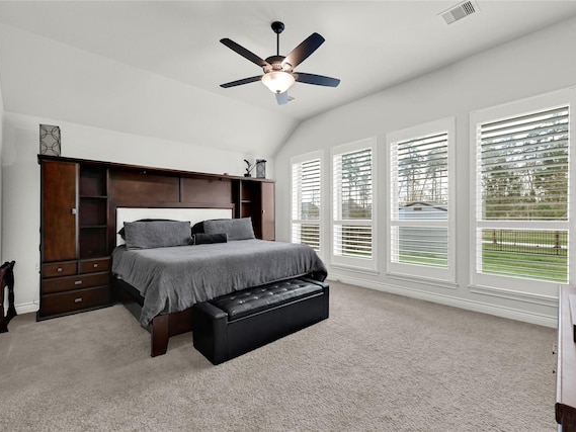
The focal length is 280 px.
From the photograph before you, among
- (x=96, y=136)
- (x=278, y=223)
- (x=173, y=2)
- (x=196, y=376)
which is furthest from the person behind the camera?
(x=278, y=223)

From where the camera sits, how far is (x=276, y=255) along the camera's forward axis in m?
3.18

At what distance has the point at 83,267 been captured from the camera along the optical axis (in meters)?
3.60

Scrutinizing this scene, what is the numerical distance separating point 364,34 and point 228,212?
3.65 metres

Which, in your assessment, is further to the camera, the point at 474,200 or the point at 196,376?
the point at 474,200

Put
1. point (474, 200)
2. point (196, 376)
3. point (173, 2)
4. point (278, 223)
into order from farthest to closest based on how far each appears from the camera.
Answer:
point (278, 223), point (474, 200), point (173, 2), point (196, 376)

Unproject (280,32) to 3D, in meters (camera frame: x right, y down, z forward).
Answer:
(-0.06, -1.86, 2.87)

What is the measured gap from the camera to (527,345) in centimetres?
238

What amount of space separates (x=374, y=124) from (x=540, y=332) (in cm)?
327

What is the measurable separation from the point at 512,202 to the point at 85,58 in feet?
16.6

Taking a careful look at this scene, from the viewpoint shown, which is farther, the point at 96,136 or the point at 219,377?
the point at 96,136

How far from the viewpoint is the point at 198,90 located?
13.8ft

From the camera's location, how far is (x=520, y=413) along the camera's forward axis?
62.8 inches

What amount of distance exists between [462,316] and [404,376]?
5.27ft

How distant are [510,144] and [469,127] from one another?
49 cm

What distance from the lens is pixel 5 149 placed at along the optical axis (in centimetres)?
355

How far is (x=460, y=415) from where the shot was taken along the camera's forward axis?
1606 millimetres

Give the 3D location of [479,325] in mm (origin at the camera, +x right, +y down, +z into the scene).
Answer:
(2011, 1146, 2862)

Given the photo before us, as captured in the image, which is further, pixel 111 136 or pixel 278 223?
pixel 278 223

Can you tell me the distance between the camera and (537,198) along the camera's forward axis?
284 centimetres

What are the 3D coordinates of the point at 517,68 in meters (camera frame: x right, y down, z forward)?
(2.52, -1.62, 2.96)

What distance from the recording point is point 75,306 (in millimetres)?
3527

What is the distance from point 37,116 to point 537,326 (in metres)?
6.29
